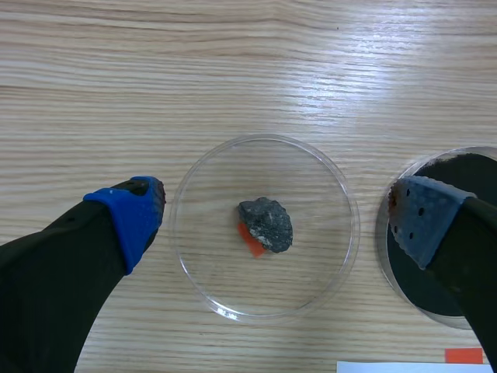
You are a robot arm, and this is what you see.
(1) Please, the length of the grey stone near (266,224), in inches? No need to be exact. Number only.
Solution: 1
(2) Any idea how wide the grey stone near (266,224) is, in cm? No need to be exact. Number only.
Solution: 2
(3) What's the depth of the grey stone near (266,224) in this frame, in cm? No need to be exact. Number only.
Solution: 14
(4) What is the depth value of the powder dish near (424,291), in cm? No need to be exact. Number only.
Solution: 15
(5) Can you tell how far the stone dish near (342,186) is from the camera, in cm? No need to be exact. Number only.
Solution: 16
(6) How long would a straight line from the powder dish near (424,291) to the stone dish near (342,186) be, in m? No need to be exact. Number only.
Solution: 0.07
